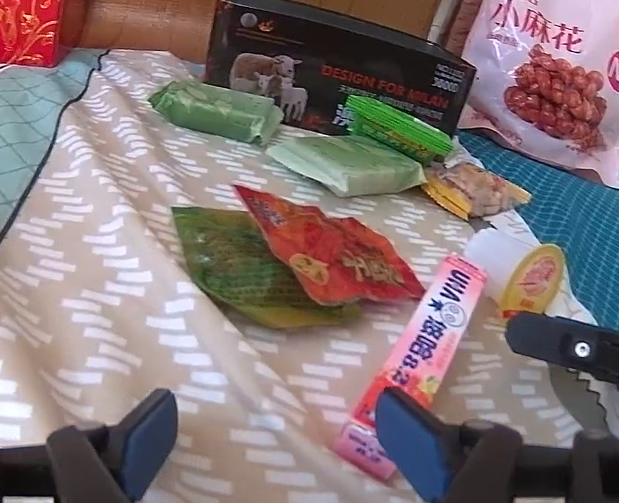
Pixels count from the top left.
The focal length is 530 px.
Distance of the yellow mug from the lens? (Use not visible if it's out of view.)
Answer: not visible
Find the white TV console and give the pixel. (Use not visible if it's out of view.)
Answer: not visible
Locate a pink stick and estimate the distance from the camera (cm). (Use not visible if it's out of view.)
Answer: (419, 350), 18.8 cm
